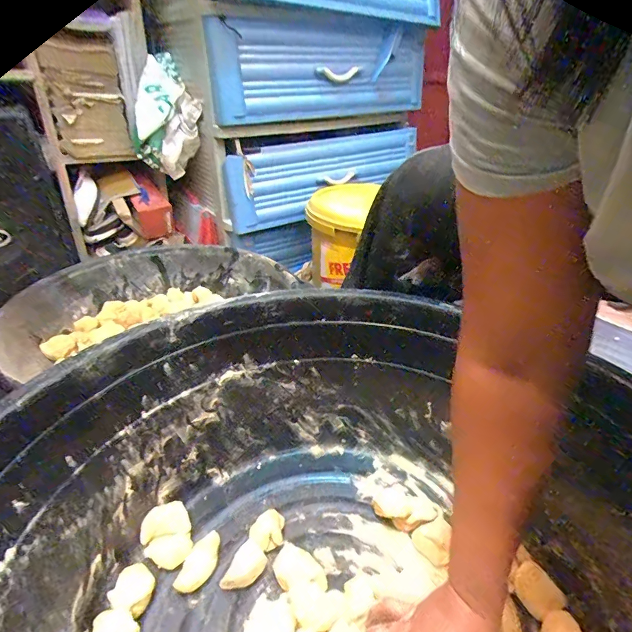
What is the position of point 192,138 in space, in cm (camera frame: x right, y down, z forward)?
(-27.4, -39.2, 86.9)

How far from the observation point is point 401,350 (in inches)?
23.61

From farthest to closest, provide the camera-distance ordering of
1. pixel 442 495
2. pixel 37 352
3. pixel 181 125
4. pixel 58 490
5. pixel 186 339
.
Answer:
1. pixel 181 125
2. pixel 37 352
3. pixel 442 495
4. pixel 186 339
5. pixel 58 490

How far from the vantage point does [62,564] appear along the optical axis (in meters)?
0.410

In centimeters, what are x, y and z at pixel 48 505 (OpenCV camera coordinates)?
(-27.2, 19.3, 40.0)

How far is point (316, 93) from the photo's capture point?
877 millimetres

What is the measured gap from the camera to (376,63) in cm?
93.2

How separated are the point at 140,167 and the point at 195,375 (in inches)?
22.40

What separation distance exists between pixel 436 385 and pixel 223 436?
331mm

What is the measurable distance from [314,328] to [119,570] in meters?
0.394

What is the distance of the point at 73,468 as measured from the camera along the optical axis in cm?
43.0

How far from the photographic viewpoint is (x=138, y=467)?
505 mm

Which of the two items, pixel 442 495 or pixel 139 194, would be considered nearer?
pixel 442 495

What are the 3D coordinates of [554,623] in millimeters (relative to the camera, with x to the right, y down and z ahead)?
(255, 329, 421)

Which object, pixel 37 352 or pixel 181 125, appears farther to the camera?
pixel 181 125

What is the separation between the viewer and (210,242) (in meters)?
0.980

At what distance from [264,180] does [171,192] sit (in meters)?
0.223

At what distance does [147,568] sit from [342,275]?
1.987 feet

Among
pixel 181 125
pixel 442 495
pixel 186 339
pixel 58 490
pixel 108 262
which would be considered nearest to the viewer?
pixel 58 490

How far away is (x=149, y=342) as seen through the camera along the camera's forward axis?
50.2cm

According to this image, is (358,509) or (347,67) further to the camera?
(347,67)

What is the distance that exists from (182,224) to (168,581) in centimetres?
78.6

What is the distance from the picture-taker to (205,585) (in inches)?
18.73
